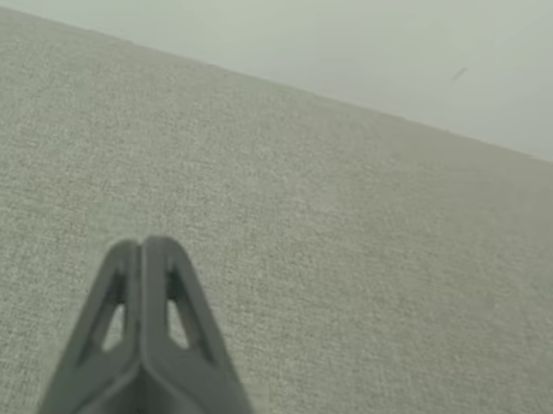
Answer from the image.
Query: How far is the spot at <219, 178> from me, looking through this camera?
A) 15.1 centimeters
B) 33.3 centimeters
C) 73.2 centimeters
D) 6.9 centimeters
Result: B
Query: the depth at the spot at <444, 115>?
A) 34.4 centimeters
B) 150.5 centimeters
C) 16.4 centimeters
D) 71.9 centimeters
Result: D
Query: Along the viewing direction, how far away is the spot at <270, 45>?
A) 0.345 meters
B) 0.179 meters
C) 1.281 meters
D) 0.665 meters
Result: D
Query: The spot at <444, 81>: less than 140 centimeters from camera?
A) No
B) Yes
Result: B
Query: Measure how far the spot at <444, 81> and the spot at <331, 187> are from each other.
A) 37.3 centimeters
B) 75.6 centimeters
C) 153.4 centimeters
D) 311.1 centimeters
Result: A
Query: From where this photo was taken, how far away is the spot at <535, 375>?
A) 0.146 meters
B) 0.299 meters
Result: B
